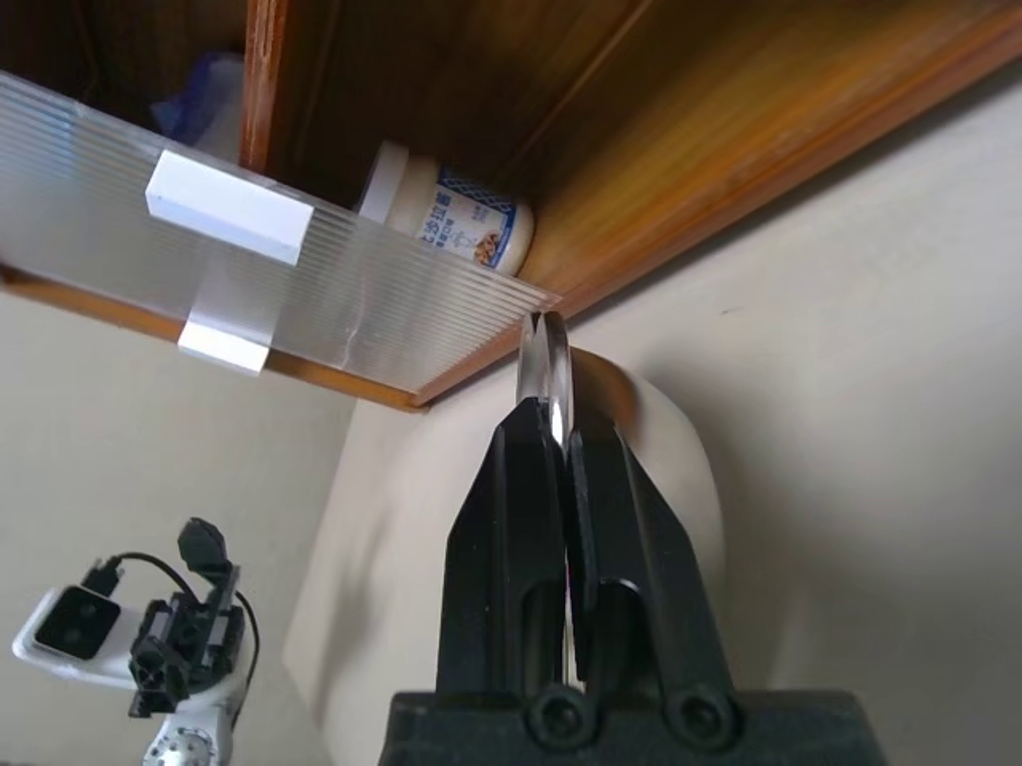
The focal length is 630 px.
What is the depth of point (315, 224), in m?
0.266
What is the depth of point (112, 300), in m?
0.386
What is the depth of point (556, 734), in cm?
6.0
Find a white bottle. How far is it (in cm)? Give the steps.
Position in the image: (412, 195)
Edge pixels: (371, 177), (529, 242)
Span in the image = √((529 - 371)² + (242 - 177)²) = 171 px
True span ≈ 9.7 cm
Depth = focal length × true span / span in the image = 630 × 9.7 / 171 = 35.7 cm
